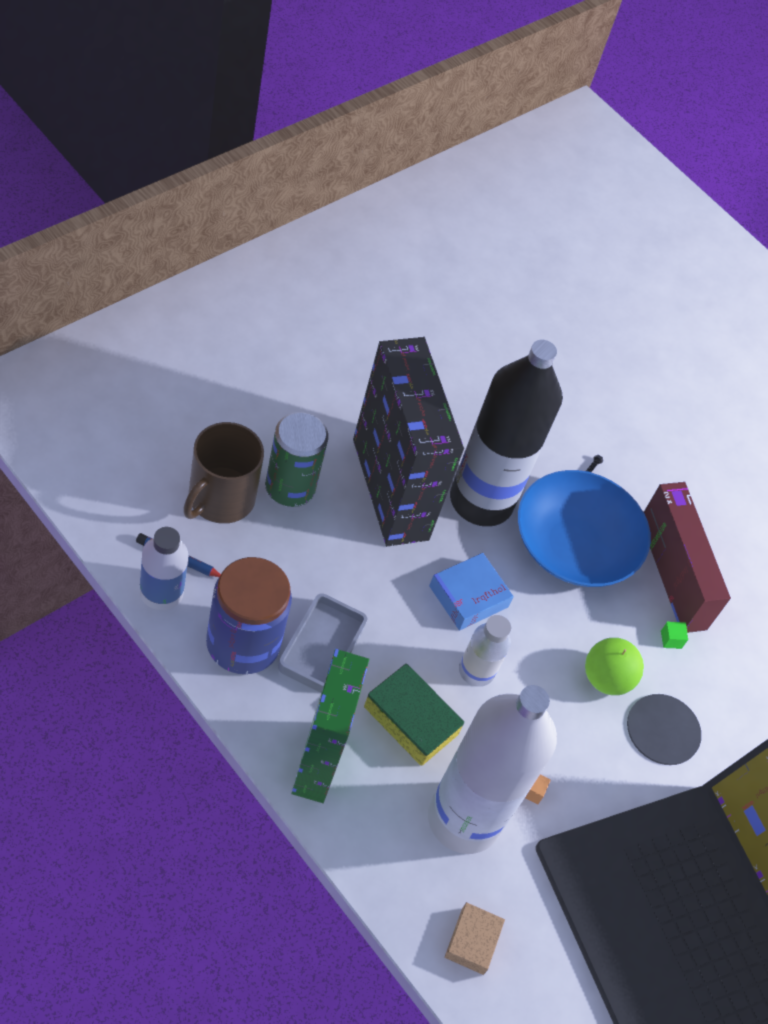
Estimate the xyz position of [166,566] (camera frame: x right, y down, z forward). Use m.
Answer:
(-0.251, 0.063, 1.699)

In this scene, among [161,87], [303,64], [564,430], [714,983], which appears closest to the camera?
[714,983]

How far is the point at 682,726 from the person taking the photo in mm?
1807

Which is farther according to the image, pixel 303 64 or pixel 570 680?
pixel 303 64

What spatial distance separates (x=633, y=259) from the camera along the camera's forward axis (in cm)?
224.2

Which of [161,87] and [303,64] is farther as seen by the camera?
[303,64]

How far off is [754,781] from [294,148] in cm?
103.3

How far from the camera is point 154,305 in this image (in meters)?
2.029

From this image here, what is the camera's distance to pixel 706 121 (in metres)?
3.639

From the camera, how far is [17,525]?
229.1cm

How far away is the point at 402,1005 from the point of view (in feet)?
7.634

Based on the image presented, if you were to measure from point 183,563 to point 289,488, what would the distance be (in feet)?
0.652

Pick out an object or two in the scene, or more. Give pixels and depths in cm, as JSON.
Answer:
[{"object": "can", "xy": [296, 459], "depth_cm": 179.5}, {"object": "tray", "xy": [321, 640], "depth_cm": 178.6}]

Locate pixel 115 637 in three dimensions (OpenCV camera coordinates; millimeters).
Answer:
(-472, 221, 2589)

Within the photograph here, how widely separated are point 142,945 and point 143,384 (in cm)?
92.1

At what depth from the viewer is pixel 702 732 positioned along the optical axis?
5.945 feet

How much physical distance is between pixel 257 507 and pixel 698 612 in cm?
57.1

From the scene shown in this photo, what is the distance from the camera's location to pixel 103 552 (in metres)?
1.803
